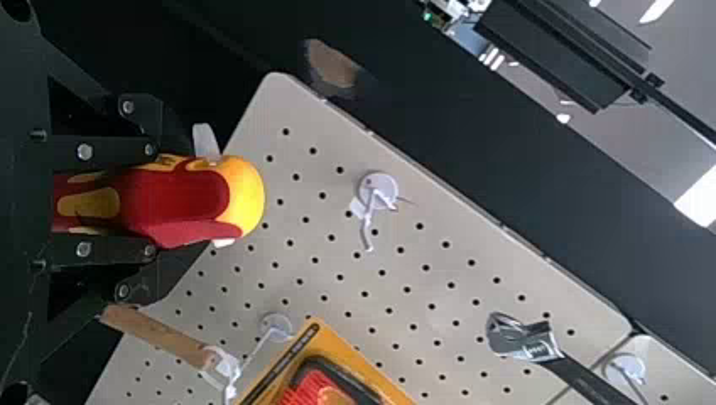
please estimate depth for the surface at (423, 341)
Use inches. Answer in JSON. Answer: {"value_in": 14.1}
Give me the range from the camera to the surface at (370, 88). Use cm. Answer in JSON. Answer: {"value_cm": 33.1}
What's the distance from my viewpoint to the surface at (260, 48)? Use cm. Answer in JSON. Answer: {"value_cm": 33.4}
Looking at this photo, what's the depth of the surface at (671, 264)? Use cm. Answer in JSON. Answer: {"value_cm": 33.7}
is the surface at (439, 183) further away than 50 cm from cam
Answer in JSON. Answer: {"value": false}
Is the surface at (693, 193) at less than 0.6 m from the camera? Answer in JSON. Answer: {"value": true}
